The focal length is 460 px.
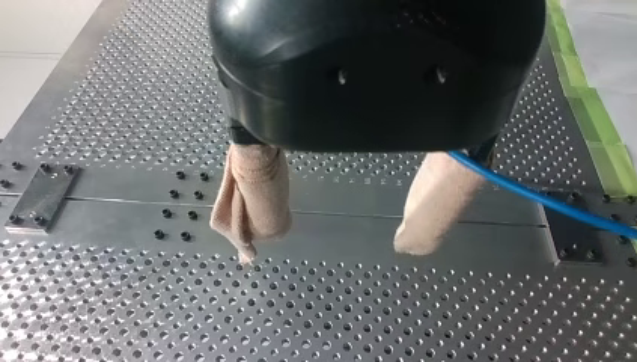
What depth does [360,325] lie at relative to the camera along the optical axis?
455mm

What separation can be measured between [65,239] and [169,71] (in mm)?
315

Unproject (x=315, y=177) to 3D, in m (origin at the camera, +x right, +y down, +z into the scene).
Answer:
(-0.004, -0.005, 0.583)

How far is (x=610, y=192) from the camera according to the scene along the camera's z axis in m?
0.56

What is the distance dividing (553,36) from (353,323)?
0.63 metres

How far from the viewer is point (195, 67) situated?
2.403ft

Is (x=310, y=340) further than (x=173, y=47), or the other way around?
(x=173, y=47)

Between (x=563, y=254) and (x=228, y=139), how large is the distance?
1.433 ft

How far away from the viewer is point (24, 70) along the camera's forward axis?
0.78 metres

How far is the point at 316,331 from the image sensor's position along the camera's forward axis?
0.45 meters

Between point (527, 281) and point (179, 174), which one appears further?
point (179, 174)

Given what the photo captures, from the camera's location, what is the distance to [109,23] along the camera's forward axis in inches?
32.02

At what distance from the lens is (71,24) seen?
2.865ft

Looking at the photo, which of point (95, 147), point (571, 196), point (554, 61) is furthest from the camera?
point (554, 61)

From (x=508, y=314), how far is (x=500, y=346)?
36 millimetres

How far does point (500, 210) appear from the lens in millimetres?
548

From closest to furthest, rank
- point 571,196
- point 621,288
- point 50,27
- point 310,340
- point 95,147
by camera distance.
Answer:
point 310,340, point 621,288, point 571,196, point 95,147, point 50,27

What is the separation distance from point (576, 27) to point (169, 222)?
75.2 cm

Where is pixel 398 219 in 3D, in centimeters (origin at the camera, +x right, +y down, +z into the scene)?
(9.5, 4.6, 54.0)

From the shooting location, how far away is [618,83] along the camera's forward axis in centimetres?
70.8

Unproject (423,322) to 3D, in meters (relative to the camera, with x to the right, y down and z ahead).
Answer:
(0.106, 0.142, 0.457)

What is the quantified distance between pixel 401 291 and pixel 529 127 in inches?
12.81

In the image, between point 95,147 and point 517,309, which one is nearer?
point 517,309
